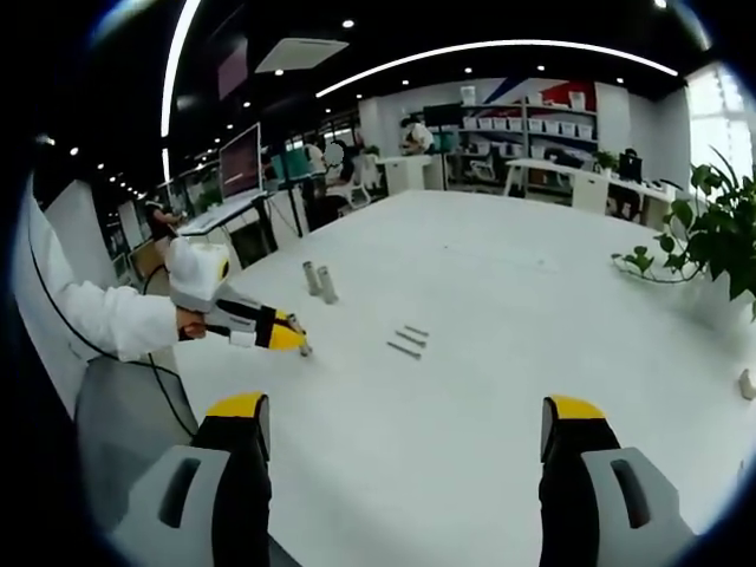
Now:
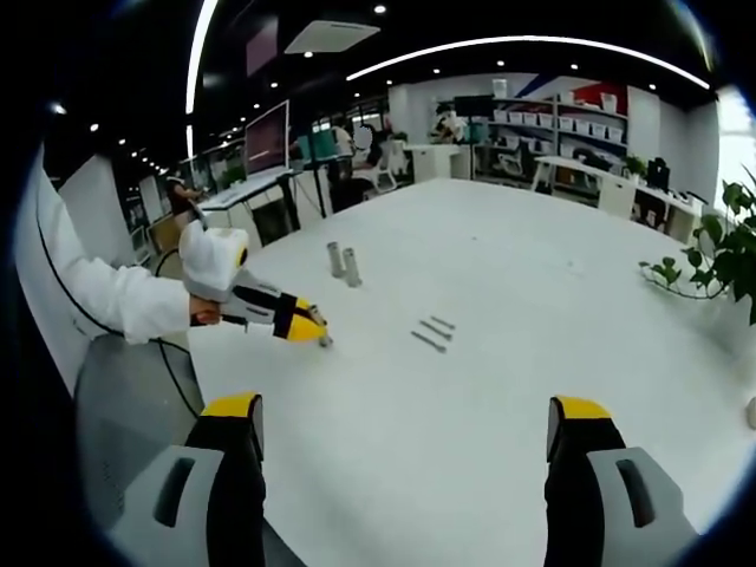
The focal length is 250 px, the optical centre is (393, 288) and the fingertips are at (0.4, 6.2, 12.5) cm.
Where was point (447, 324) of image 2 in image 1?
[420, 332]
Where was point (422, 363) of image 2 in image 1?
[401, 371]
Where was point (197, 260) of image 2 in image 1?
[183, 271]
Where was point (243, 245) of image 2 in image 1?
[225, 258]
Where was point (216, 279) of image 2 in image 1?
[200, 289]
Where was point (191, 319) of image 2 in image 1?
[180, 333]
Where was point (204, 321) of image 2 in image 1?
[192, 335]
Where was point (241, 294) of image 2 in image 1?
[224, 307]
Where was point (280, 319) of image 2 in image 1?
[261, 329]
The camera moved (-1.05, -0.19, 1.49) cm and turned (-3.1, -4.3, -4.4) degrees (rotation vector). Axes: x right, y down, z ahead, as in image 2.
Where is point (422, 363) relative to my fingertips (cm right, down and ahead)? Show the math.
In image 1: (401, 371)
Lens distortion: small
With the camera's turn undone = (401, 371) rotated by (3.1, 4.3, 4.4) degrees = (414, 358)
Parallax in x = 414 - 422 = -8 px, too small to triangulate
Estimated depth: about 28.1 cm
Right of the camera: about 3.3 cm
Down from the camera: about 8.7 cm
Offset = (right, down, depth) - fingertips = (3.3, 8.7, 28.1) - (0.4, 6.2, 12.5) = (2.9, 2.5, 15.6) cm
If I closed now, would that point be between the fingertips? no
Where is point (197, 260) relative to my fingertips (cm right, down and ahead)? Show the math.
In image 1: (183, 271)
Lens distortion: too large to triangulate
Estimated depth: about 18.7 cm
Right of the camera: about -19.1 cm
Down from the camera: about -2.8 cm
Offset = (right, down, depth) - fingertips = (-19.1, -2.8, 18.7) - (0.4, 6.2, 12.5) = (-19.5, -9.0, 6.2) cm
If I closed now, would that point be between the fingertips? no
